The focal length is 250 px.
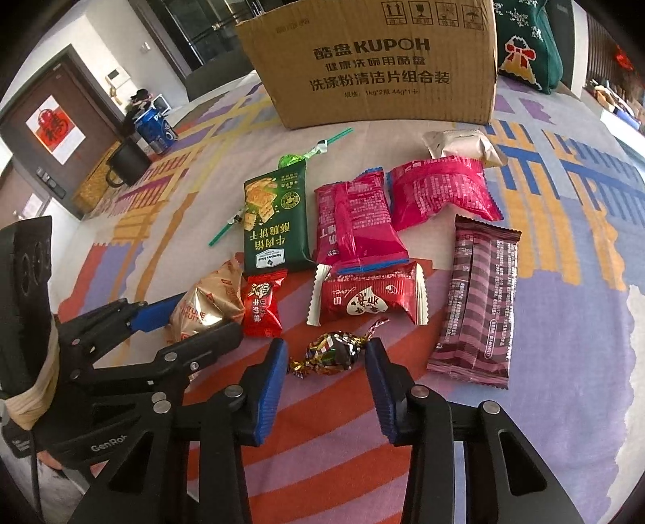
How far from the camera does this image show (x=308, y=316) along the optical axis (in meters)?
0.136

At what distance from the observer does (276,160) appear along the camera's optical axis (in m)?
0.232

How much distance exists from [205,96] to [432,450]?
3.257 ft

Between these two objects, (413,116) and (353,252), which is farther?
(413,116)

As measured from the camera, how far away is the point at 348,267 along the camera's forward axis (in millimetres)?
142

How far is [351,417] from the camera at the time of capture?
0.112 meters

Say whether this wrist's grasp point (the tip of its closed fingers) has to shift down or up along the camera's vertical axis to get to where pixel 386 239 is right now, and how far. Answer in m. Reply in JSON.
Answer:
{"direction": "up", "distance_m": 0.058}

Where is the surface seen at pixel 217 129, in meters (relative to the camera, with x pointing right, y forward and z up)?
(-0.190, 0.349, 0.260)

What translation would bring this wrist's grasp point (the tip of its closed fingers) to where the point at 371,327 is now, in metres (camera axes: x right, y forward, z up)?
(0.023, 0.003, 0.010)

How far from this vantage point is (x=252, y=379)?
0.273 ft

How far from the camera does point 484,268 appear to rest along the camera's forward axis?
0.118m

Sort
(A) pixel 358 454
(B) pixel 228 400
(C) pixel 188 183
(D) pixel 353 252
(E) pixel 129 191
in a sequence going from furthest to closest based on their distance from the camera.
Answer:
(E) pixel 129 191 > (C) pixel 188 183 > (D) pixel 353 252 > (A) pixel 358 454 > (B) pixel 228 400

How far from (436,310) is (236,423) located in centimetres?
11.1

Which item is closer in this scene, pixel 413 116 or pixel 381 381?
pixel 381 381

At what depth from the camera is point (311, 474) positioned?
0.333 ft

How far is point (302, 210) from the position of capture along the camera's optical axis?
0.524ft

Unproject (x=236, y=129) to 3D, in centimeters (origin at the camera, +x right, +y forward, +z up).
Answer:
(-13.9, 31.7, 23.0)

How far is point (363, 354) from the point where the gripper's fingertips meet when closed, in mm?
19

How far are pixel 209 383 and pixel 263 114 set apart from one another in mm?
363

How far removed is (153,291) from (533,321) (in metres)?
0.306

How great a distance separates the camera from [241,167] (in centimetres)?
24.9

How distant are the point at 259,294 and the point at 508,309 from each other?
0.470 feet

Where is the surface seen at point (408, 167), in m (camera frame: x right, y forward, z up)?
(0.055, 0.149, 0.074)

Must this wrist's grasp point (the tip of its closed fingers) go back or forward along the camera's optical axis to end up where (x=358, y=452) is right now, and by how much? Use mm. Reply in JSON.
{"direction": "back", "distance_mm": 27}

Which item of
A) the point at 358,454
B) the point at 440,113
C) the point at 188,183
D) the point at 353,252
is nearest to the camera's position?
the point at 358,454

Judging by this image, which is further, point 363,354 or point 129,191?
point 129,191

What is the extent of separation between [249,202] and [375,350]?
0.442ft
